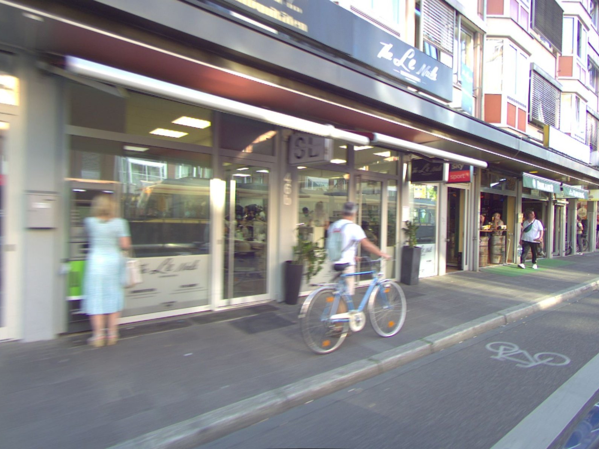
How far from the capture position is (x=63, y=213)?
14.1ft

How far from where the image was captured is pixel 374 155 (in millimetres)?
10124

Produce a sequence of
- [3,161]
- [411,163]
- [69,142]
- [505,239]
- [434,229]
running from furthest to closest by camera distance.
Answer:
[505,239] → [434,229] → [411,163] → [69,142] → [3,161]

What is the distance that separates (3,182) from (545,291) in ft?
30.1

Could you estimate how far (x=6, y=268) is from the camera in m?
3.96

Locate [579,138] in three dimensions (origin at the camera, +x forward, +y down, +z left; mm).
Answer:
(12543, -2862, -9653)

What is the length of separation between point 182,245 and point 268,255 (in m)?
1.43

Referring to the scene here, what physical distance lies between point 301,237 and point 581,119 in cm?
1458

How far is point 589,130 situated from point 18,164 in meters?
20.8

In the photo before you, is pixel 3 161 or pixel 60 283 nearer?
pixel 3 161

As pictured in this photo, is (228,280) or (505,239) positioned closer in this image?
(228,280)

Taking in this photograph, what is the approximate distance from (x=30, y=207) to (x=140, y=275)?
4.65 ft

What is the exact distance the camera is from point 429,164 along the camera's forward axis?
7.73 metres

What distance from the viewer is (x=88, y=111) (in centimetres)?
509

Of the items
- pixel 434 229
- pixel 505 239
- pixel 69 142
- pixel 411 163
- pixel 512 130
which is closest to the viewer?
pixel 69 142

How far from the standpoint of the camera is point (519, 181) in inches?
488

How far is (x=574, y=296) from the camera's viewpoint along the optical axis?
310 inches

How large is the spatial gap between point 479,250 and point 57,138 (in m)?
10.0

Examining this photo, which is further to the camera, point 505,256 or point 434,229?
point 505,256

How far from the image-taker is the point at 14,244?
4010mm

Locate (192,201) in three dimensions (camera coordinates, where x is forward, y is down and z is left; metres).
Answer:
(5.23, -0.31, 1.50)

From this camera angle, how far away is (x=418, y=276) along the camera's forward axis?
8.06 meters

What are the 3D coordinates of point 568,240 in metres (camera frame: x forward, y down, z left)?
(15.90, 0.67, -11.73)
